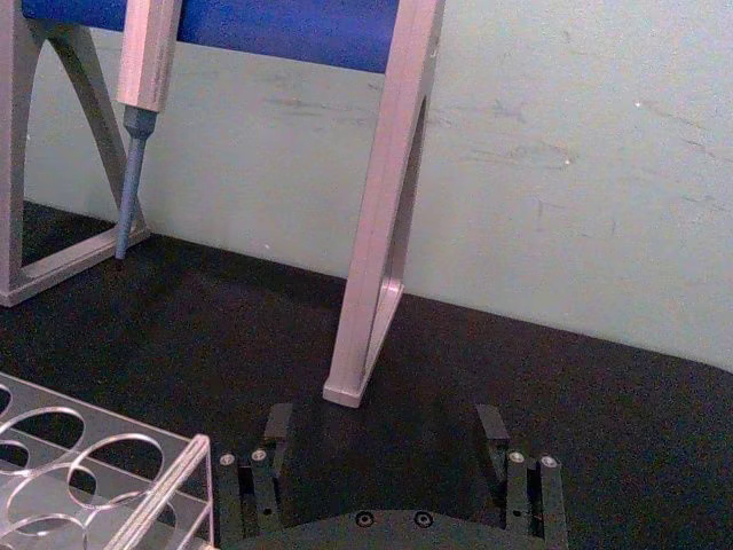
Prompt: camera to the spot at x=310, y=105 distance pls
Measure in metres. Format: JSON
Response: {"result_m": 0.407}

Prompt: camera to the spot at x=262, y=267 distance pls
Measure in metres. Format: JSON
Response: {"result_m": 0.460}

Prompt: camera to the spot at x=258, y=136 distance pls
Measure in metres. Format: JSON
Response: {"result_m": 0.430}

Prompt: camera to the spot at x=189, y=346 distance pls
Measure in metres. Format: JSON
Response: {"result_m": 0.337}

